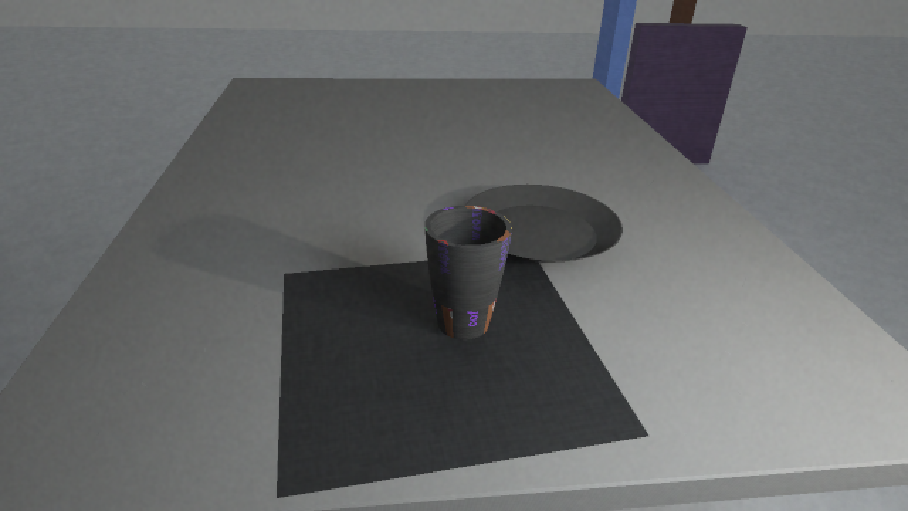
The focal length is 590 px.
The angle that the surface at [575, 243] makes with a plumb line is 90 deg.
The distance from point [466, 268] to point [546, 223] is 251 mm.
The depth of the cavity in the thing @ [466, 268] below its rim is 94 mm.
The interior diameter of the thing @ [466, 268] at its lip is 62 mm.
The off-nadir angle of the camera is 58 deg.
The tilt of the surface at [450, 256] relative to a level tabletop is 86 deg.
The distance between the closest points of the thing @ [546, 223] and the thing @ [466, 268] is 70 mm.
